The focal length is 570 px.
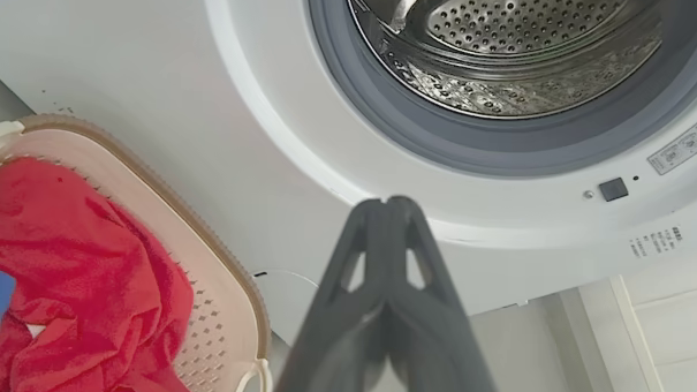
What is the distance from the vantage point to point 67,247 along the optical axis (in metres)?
0.487

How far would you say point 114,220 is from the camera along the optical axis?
51.8cm

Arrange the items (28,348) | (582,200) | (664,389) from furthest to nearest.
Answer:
(664,389), (582,200), (28,348)

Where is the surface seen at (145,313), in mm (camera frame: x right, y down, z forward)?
(-174, 100, 511)

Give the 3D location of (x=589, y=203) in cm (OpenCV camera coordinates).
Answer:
(23.1, 0.8, 52.8)

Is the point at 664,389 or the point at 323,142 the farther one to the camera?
the point at 664,389

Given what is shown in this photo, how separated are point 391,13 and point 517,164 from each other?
0.416 meters

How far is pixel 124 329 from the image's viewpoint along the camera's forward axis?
483 millimetres

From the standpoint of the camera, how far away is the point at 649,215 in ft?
1.670

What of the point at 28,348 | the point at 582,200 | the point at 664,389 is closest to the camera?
the point at 28,348

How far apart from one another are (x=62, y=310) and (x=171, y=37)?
0.239 meters

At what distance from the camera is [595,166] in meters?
0.503

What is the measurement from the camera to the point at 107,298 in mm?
494

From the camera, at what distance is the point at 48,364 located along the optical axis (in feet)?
1.469

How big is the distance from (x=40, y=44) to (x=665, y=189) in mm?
582

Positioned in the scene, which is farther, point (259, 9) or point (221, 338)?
point (221, 338)

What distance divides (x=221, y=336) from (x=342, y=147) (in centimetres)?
22.3

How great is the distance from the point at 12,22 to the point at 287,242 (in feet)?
1.065

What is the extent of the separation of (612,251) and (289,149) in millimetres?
330

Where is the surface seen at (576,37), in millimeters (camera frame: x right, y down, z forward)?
(330, -232, 791)

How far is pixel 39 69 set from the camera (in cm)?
54.9

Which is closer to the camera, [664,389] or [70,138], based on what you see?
[70,138]

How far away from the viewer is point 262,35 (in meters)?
0.490
